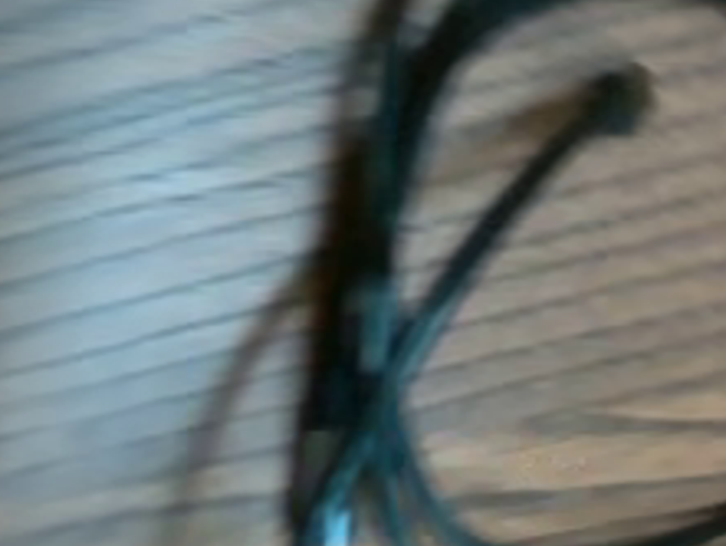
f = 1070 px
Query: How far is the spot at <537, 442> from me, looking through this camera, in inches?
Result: 8.5
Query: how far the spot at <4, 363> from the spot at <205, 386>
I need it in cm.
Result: 3.6
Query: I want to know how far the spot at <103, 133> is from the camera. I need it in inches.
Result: 7.3
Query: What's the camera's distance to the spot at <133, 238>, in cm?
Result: 18.8
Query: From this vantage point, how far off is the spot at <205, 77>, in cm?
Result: 19.3
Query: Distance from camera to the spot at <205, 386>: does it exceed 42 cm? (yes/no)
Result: No.
